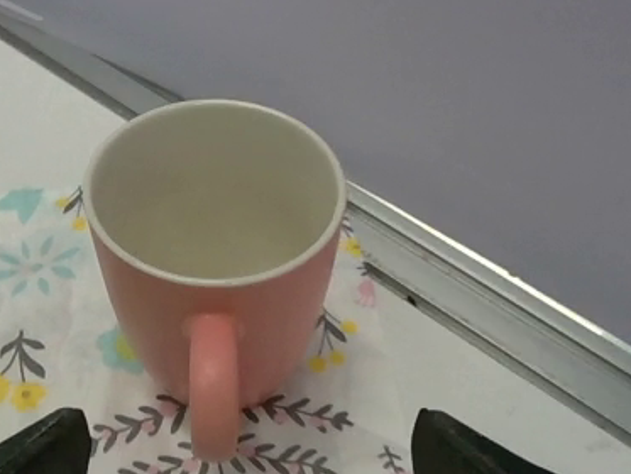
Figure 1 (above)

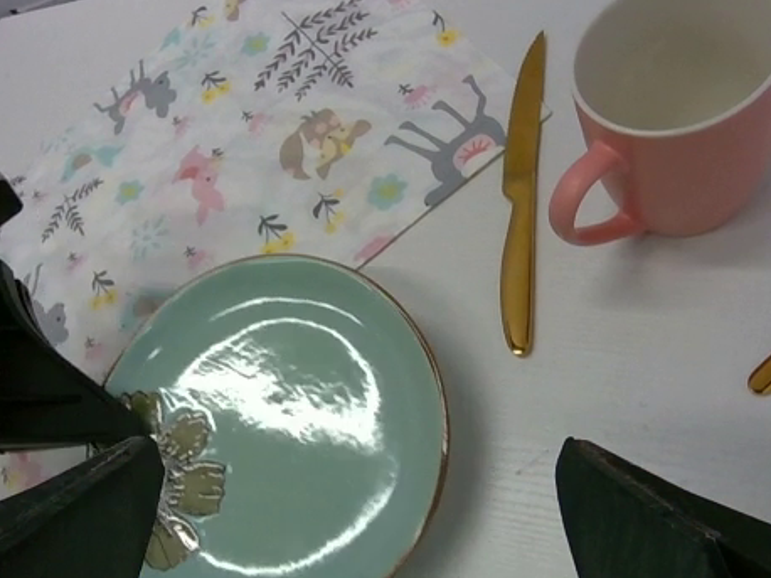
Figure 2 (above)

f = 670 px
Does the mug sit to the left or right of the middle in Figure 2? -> Right.
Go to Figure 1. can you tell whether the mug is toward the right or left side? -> Left.
